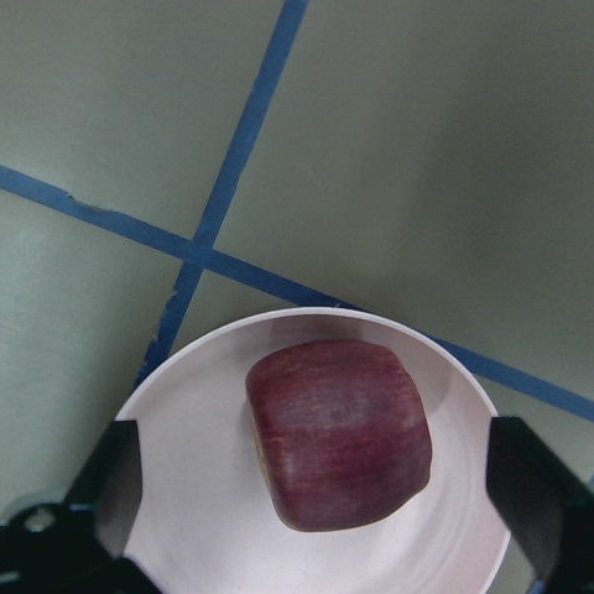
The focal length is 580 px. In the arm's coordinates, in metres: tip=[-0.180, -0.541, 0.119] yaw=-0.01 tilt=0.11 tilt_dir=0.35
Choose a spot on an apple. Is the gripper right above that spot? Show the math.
Apple: at (339, 432)
Going straight down, the gripper lands at: (286, 368)
Offset right in the image ≈ 0.017 m
Offset up in the image ≈ -0.019 m
Image right, in the arm's axes = (cos(yaw), sin(yaw)) = (cos(-0.01), sin(-0.01)) = (1.000, -0.010)
Image up, in the arm's axes = (-sin(yaw), cos(yaw)) = (0.010, 1.000)
Move = offset right * image right + offset up * image up = 0.017 * (1.000, -0.010) + (-0.019) * (0.010, 1.000) = (0.017, -0.019) m
Target = tip + move = (-0.180, -0.541) + (0.017, -0.019) = (-0.163, -0.560) m
Distance to move = sqrt(0.017^2 + (-0.019)^2) = 0.025 m
Lined up (within 0.02 m)? 0.025 >= 0.02, so no
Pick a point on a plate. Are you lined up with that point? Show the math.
Plate: at (185, 496)
Going straight down, the gripper lands at: (286, 368)
Offset right in the image ≈ -0.044 m
Offset up in the image ≈ -0.076 m
Image right, in the arm's axes = (cos(yaw), sin(yaw)) = (cos(-0.01), sin(-0.01)) = (1.000, -0.010)
Image up, in the arm's axes = (-sin(yaw), cos(yaw)) = (0.010, 1.000)
Move = offset right * image right + offset up * image up = -0.044 * (1.000, -0.010) + (-0.076) * (0.010, 1.000) = (-0.045, -0.076) m
Target = tip + move = (-0.180, -0.541) + (-0.045, -0.076) = (-0.225, -0.617) m
Distance to move = sqrt((-0.045)^2 + (-0.076)^2) = 0.088 m
Lined up (within 0.02 m)? 0.088 >= 0.02, so no
